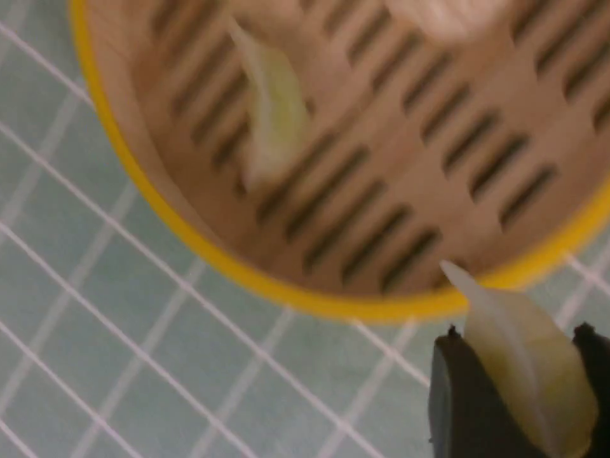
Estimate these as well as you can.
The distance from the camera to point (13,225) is 30.0 centimetres.
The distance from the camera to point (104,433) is 28.8 centimetres.
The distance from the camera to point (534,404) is 10.0 centimetres.
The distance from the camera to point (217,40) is 24.7 centimetres.
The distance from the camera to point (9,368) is 29.9 centimetres.
